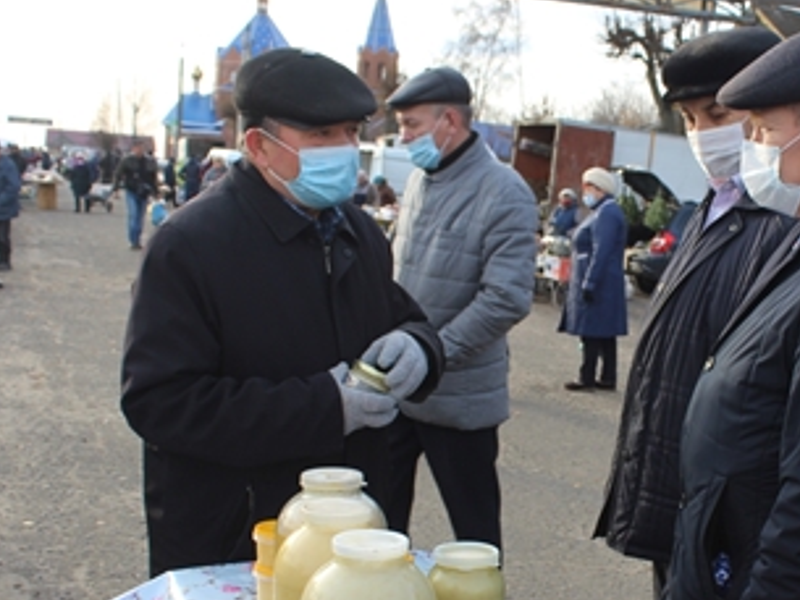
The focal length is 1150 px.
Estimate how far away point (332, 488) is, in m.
2.217
